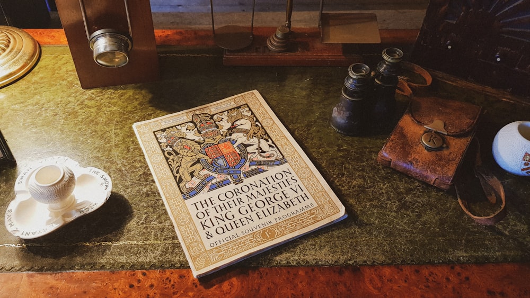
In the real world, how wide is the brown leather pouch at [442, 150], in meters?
0.121 meters
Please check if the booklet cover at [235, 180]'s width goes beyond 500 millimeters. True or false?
false
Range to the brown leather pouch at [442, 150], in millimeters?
Looks like 668 millimeters.
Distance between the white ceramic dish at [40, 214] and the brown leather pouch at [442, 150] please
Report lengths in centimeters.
Estimated: 49.7 centimeters.
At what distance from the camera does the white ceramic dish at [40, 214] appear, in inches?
About 23.9 inches.
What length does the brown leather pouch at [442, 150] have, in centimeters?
Somewhere around 18.5 centimeters.
